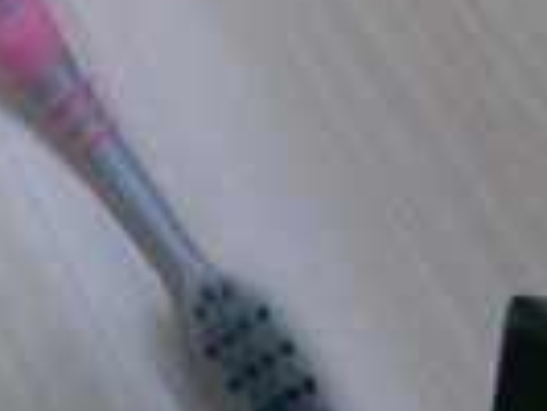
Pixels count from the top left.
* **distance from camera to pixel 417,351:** 14.2 cm
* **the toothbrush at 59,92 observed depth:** 13.5 cm
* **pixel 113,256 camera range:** 13.2 cm
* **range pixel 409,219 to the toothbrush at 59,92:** 5.8 cm
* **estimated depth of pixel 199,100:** 14.2 cm
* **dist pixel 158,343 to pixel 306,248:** 2.8 cm
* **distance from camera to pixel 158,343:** 13.1 cm
